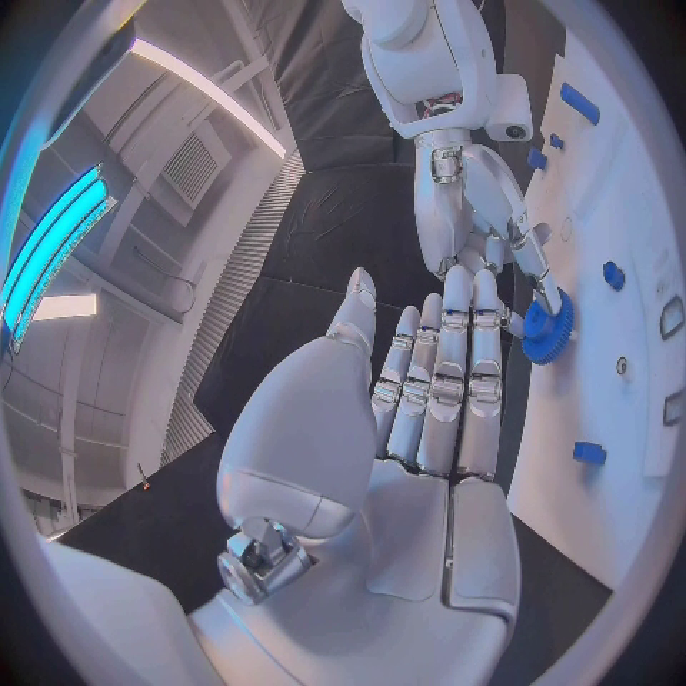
which one is more distant the spot at column 307, row 152 or the spot at column 272, row 166
Reply in plain English.
Answer: Of the spot at column 307, row 152 and the spot at column 272, row 166, the one with the larger depth is the spot at column 272, row 166.
What's the depth to the spot at column 279, row 170? Reply in plain English.
Answer: In this image, the depth of the spot at column 279, row 170 is roughly 56.4 inches.
How far from the camera would you say the spot at column 317, row 293 is? Reply in plain English.
Answer: The spot at column 317, row 293 sits 35.6 inches from the camera.
Tell me how far it is between the spot at column 279, row 170 and the spot at column 183, row 267. Reply in plain English.
Answer: A straight line from the spot at column 279, row 170 to the spot at column 183, row 267 would be 44.9 inches long.
Could you figure out which of the spot at column 392, row 302 and the spot at column 183, row 267 is farther away? Reply in plain English.
Answer: Depth comparison of the spot at column 392, row 302 and the spot at column 183, row 267: the farther is the spot at column 183, row 267.
Depth estimate for the spot at column 378, row 220, please. Reply in plain English.
Answer: Measured from the camera, the spot at column 378, row 220 is 34.9 inches away.
Tell me the distance between the spot at column 317, row 293 and the spot at column 378, row 220. Reply in plain English.
Answer: Measured point to point, the spot at column 317, row 293 and the spot at column 378, row 220 are 16.6 inches apart.
Measure the straight-line distance from the spot at column 392, row 302 to the spot at column 272, row 166. Reply in plain English.
Answer: Measured point to point, the spot at column 392, row 302 and the spot at column 272, row 166 are 67.9 inches apart.
